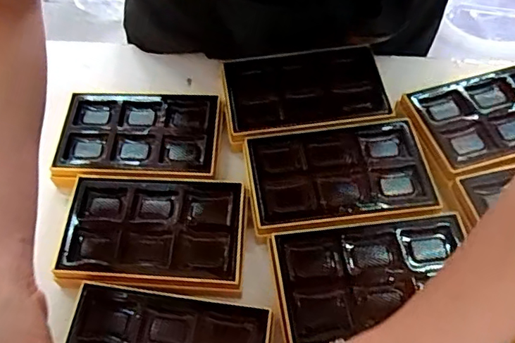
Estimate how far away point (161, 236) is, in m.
0.457
